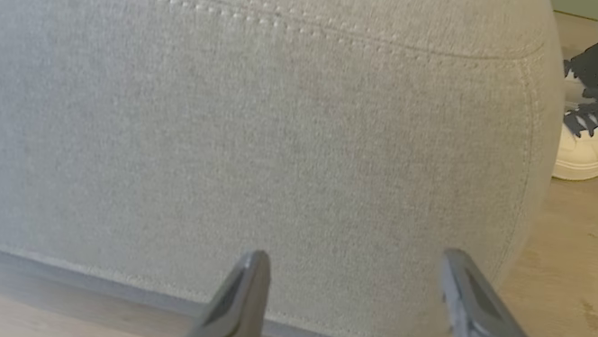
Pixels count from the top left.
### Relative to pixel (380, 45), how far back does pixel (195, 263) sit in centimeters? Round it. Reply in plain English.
It's 10 cm deeper.

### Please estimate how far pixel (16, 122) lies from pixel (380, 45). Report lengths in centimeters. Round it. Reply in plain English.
My estimate is 22 cm.

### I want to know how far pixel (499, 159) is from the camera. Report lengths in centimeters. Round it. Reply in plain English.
Close to 23 cm.

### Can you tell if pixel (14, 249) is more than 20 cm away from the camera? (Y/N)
Y

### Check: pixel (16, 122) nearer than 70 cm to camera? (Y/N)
Y

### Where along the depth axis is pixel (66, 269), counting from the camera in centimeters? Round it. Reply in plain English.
About 40 cm.

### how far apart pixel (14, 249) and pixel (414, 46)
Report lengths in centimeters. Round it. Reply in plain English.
The distance is about 35 cm.

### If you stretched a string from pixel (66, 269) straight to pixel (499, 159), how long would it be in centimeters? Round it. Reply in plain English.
approx 37 cm

